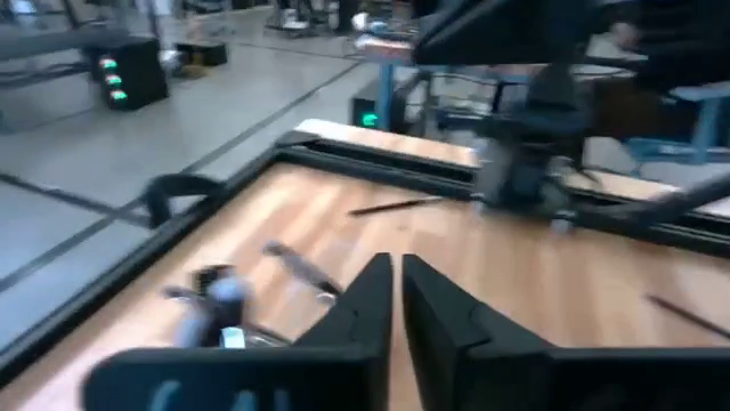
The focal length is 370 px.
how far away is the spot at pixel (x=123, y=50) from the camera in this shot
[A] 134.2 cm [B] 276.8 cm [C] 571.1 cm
[B] 276.8 cm
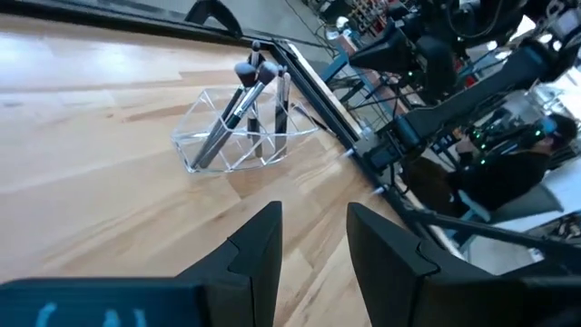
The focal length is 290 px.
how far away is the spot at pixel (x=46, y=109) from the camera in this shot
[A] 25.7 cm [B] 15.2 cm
[A] 25.7 cm
